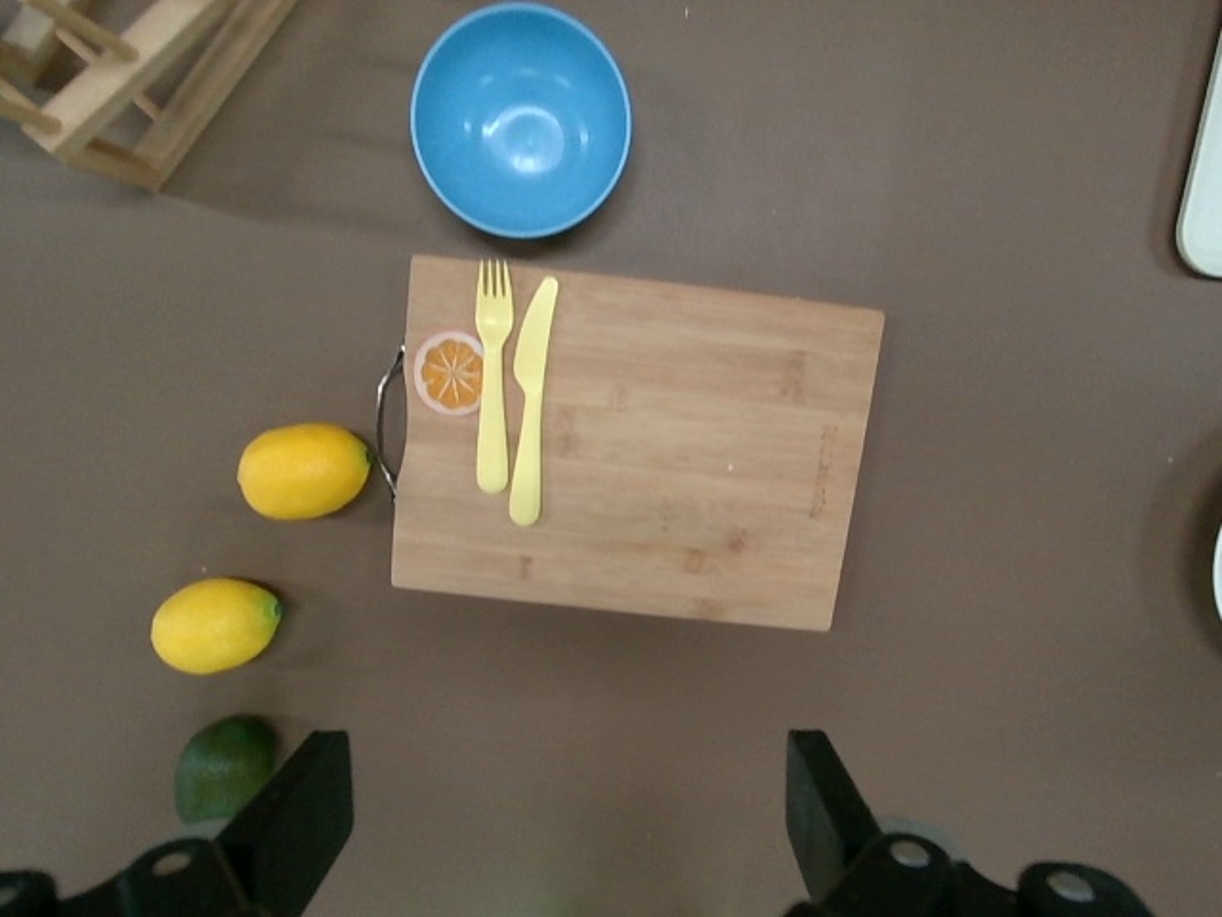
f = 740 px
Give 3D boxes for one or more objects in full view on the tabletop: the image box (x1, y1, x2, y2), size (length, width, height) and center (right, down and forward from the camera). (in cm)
1. yellow lemon: [237, 422, 372, 520], [8.1, 6.0, 5.3], [-20.6, 0.5, 51.3] cm
2. yellow lemon: [151, 579, 283, 674], [7.7, 5.9, 5.5], [-27.5, 11.4, 53.0] cm

